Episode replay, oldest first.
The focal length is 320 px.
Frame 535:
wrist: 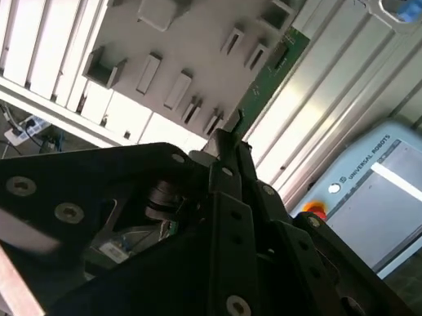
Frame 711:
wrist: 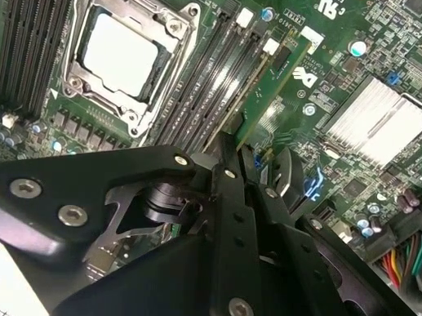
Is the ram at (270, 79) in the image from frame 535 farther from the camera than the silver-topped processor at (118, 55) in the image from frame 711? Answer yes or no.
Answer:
No
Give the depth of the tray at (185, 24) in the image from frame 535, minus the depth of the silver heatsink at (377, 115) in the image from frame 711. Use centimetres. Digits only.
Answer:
21.9
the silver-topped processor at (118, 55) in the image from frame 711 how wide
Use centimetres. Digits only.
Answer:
4.5
